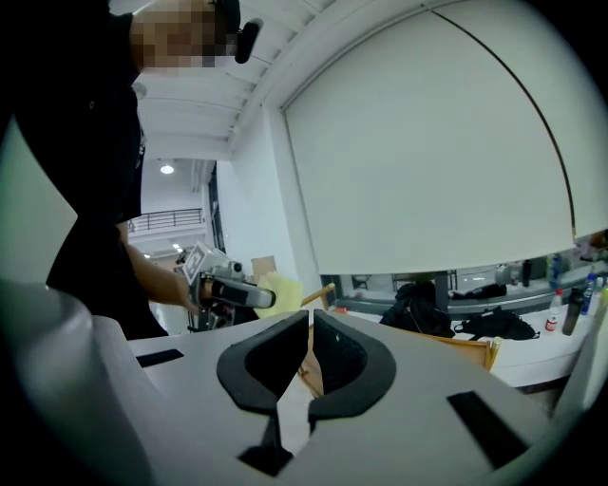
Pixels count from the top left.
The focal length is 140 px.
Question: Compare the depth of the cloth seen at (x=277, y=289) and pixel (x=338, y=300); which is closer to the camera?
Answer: The cloth seen at (x=277, y=289)

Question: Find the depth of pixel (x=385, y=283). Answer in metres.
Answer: 1.68 m

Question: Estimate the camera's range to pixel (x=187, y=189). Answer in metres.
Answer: 5.31 m

